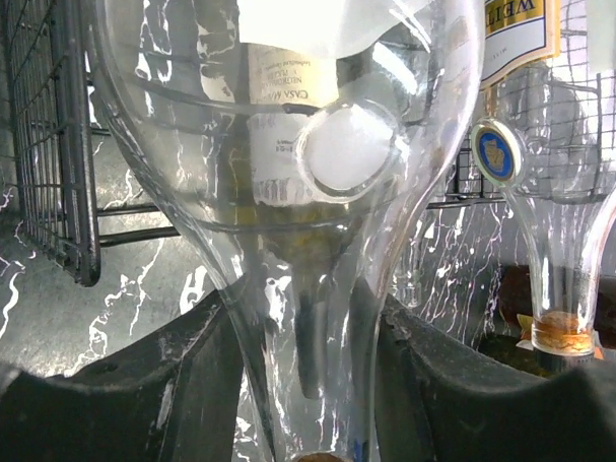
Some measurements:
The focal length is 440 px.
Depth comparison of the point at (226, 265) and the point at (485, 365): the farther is the point at (226, 265).
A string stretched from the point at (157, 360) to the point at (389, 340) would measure 49 millimetres.
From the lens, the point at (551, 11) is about 185 millimetres away.
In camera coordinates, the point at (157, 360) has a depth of 78 millimetres.
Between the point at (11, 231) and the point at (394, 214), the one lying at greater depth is the point at (11, 231).
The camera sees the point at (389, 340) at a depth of 98 millimetres.
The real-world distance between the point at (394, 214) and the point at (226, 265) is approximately 41 millimetres.
